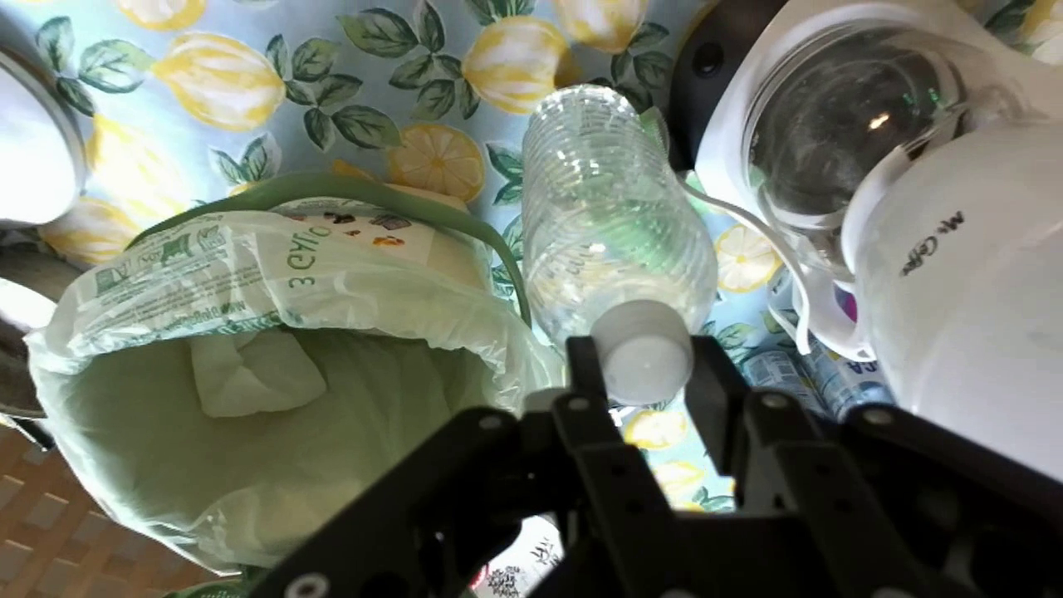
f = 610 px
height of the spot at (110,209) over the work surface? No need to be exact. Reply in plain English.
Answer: The spot at (110,209) is 0 cm above the work surface.
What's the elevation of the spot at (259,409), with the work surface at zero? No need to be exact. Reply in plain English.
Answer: Relative to the work surface, the height of the spot at (259,409) is 13 cm.
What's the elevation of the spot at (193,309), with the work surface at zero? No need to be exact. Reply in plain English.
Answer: Measured up from the work surface, the spot at (193,309) is at 21 cm.
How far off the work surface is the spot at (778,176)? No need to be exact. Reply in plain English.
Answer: Measured up from the work surface, the spot at (778,176) is at 7 cm.
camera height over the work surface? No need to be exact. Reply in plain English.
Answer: The lens's height over the work surface is 47 cm.
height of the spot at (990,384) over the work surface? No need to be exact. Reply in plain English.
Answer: The spot at (990,384) is 31 cm above the work surface.
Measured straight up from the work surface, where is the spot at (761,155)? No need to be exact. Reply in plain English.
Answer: The spot at (761,155) is 6 cm above the work surface.
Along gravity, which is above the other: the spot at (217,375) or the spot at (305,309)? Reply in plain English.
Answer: The one that's higher is the spot at (305,309).
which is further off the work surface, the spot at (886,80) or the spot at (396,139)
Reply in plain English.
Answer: Of the spot at (886,80) and the spot at (396,139), the spot at (886,80) is higher.
